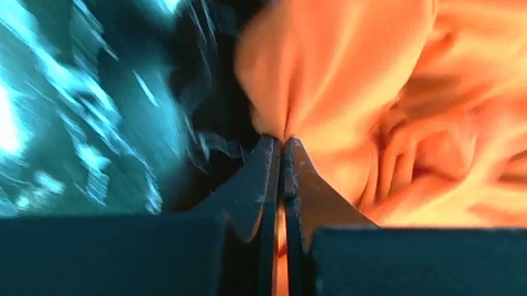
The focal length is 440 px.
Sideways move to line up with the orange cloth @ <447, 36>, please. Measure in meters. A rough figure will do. 0.09 m right.
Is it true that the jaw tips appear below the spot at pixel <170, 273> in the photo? No.
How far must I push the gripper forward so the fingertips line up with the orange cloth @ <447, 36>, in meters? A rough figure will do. 0.09 m.
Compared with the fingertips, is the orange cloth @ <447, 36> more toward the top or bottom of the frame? Top.
